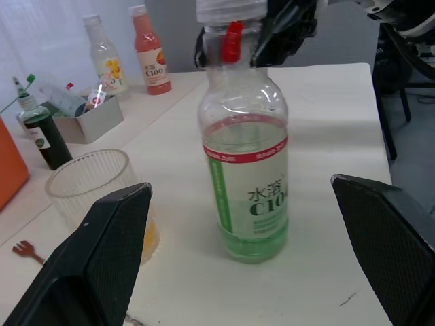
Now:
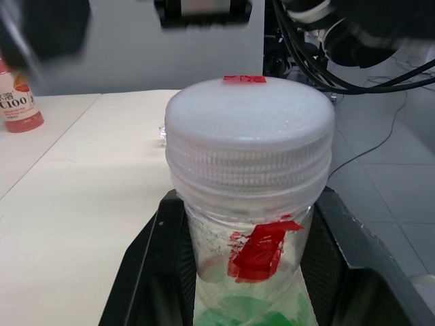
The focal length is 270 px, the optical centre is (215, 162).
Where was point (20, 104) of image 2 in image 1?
[158, 73]
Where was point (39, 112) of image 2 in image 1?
[169, 81]
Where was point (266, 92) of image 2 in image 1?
out of view
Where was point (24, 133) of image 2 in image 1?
[158, 95]
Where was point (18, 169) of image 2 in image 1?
[153, 116]
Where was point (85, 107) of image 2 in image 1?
[201, 80]
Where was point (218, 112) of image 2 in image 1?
out of view
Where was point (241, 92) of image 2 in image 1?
out of view
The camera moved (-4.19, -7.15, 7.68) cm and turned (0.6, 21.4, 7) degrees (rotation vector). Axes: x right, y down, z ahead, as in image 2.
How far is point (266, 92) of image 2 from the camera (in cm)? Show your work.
Match in image 1: out of view, so can't triangulate
Estimated depth: about 6.6 cm
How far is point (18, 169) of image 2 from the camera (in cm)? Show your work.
Match in image 1: (153, 116)
Lens distortion: small
With the camera's turn undone = (153, 116) rotated by (-0.6, -21.4, -7) degrees = (25, 127)
Disparity in y = 127 - 169 = -42 px
Pixels from centre = 127 - 162 = -35 px
Depth = (focal length * move down - pixels from centre * move ahead) / disparity = (270 * (-7.15) - (-35) * 7.68) / (-42) = (-1930.5 - (-268.8)) / (-42) = -1661.7 / (-42) = 39.6 cm
